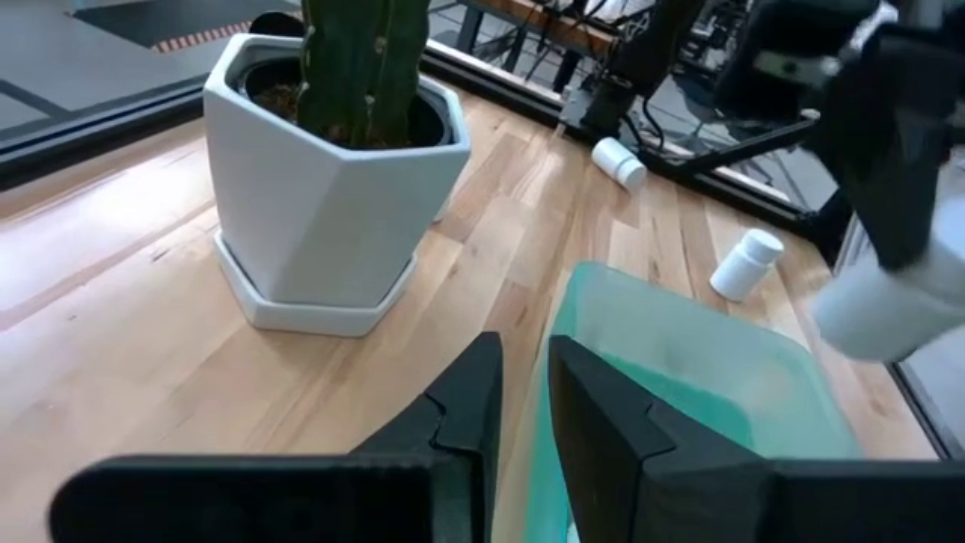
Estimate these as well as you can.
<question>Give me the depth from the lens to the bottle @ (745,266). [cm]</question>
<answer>around 48 centimetres</answer>
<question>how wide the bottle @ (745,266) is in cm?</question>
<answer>around 4 centimetres</answer>
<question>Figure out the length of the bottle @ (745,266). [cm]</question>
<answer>around 8 centimetres</answer>
